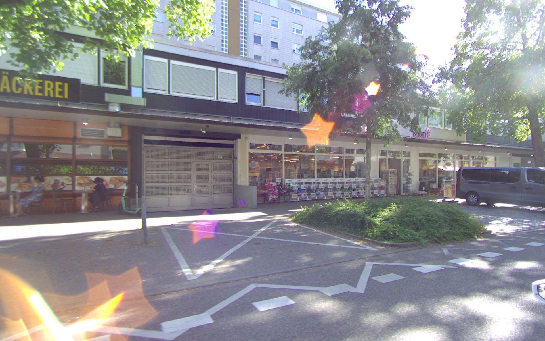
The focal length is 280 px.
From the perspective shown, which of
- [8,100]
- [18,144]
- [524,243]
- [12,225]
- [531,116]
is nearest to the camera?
[524,243]

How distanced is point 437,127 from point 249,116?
12924mm

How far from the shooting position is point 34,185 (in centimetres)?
973

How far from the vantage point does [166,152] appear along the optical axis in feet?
42.9

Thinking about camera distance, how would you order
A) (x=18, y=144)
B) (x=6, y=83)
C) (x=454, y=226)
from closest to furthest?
(x=454, y=226) → (x=6, y=83) → (x=18, y=144)

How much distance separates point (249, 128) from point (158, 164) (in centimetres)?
452

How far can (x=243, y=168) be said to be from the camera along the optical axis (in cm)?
1445

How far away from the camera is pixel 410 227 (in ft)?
22.0

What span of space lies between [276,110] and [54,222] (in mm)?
10677

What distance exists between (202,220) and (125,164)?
16.6 feet

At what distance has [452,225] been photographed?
24.2 feet

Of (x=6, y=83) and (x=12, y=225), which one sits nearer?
(x=12, y=225)

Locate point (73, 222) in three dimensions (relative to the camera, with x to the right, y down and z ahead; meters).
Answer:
(-6.04, 1.44, 8.41)

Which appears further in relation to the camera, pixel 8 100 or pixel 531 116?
pixel 531 116

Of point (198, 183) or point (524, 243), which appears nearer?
point (524, 243)

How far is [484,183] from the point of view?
13823mm

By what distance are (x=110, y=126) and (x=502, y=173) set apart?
17927 mm

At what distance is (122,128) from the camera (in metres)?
11.9

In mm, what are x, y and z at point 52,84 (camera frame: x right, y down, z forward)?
(-7244, -2754, 9126)

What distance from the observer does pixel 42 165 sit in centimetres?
1238

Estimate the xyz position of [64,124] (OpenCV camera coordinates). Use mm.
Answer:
(-8245, -1796, 10985)

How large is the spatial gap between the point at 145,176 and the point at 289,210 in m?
6.70

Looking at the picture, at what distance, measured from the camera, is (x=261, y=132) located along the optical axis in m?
14.6
